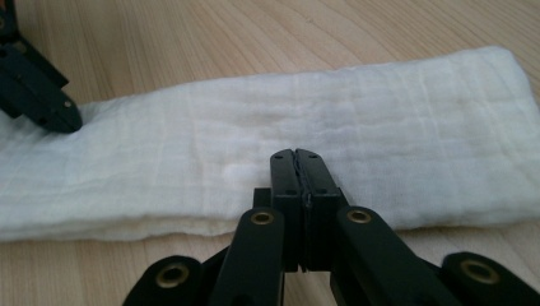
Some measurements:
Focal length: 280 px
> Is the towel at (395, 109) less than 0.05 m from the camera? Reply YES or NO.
NO
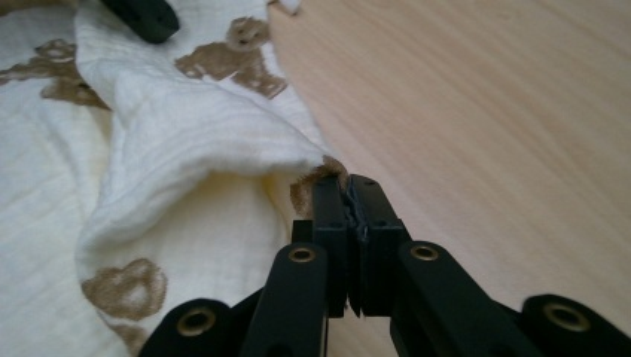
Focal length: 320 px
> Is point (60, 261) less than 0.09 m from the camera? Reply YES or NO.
NO
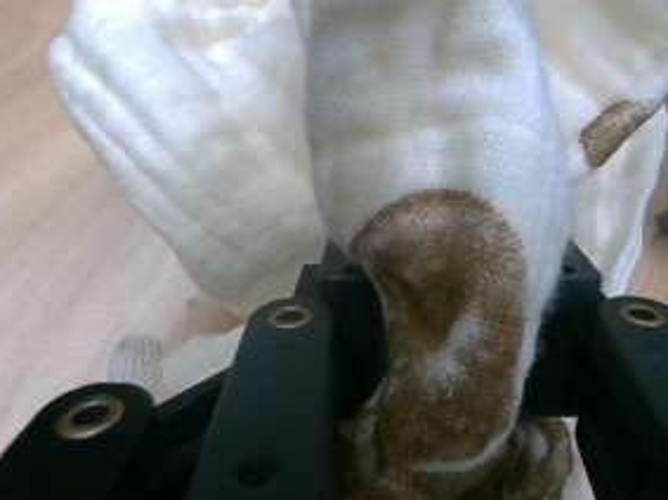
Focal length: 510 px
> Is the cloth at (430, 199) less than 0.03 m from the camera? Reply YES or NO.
NO
